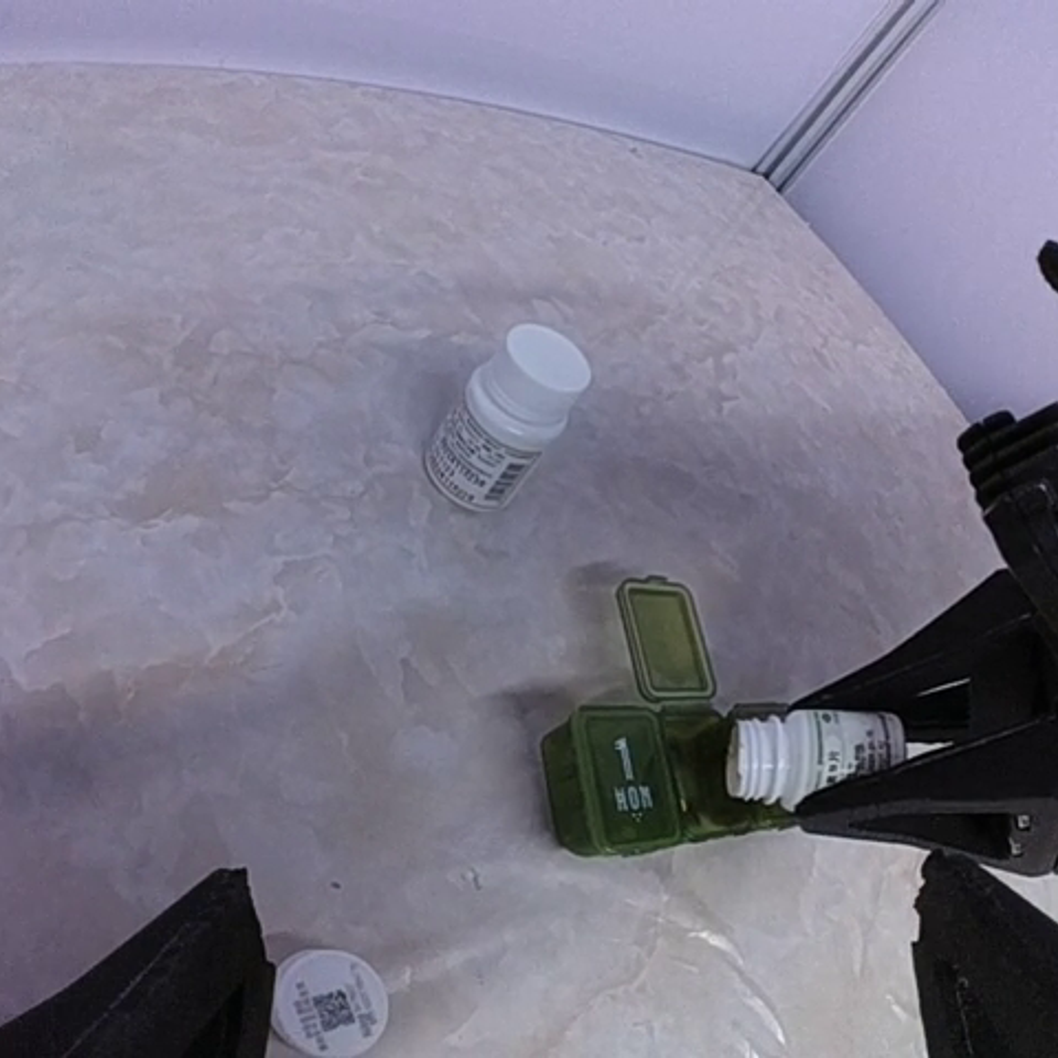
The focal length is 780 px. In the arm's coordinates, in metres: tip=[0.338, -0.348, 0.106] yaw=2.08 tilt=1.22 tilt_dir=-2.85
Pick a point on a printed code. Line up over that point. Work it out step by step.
Printed code: at (336, 1012)
Where the gripper would land: (382, 982)
Offset right in the picture ≈ -0.014 m
Offset up in the picture ≈ -0.011 m
Picture right, in the arm's axes = (cos(yaw), sin(yaw)) = (cos(2.08), sin(2.08)) = (-0.487, 0.873)
Picture up, in the arm's axes = (-sin(yaw), cos(yaw)) = (-0.873, -0.487)
Move = offset right * picture right + offset up * picture up = -0.014 * (-0.487, 0.873) + (-0.011) * (-0.873, -0.487) = (0.016, -0.007) m
Target = tip + move = (0.338, -0.348) + (0.016, -0.007) = (0.354, -0.355) m
Length of the move = sqrt(0.016^2 + (-0.007)^2) = 0.017 m
Already lined up (within 0.02 m)? 0.017 < 0.02, so yes
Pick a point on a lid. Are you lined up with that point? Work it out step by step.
Lid: at (662, 633)
Where the gripper would land: (382, 982)
Offset right in the picture ≈ 0.070 m
Offset up in the picture ≈ 0.107 m
Picture right, in the arm's axes = (cos(yaw), sin(yaw)) = (cos(2.08), sin(2.08)) = (-0.487, 0.873)
Picture up, in the arm's axes = (-sin(yaw), cos(yaw)) = (-0.873, -0.487)
Move = offset right * picture right + offset up * picture up = 0.070 * (-0.487, 0.873) + 0.107 * (-0.873, -0.487) = (-0.128, 0.009) m
Target = tip + move = (0.338, -0.348) + (-0.128, 0.009) = (0.210, -0.339) m
Length of the move = sqrt((-0.128)^2 + 0.009^2) = 0.128 m
Lined up (within 0.02 m)? 0.128 >= 0.02, so no
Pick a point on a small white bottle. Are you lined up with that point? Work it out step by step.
Small white bottle: at (492, 439)
Where the gripper would land: (382, 982)
Offset right in the picture ≈ 0.004 m
Offset up in the picture ≈ 0.148 m
Picture right, in the arm's axes = (cos(yaw), sin(yaw)) = (cos(2.08), sin(2.08)) = (-0.487, 0.873)
Picture up, in the arm's axes = (-sin(yaw), cos(yaw)) = (-0.873, -0.487)
Move = offset right * picture right + offset up * picture up = 0.004 * (-0.487, 0.873) + 0.148 * (-0.873, -0.487) = (-0.131, -0.069) m
Target = tip + move = (0.338, -0.348) + (-0.131, -0.069) = (0.207, -0.417) m
Length of the move = sqrt((-0.131)^2 + (-0.069)^2) = 0.148 m
Lined up (within 0.02 m)? 0.148 >= 0.02, so no
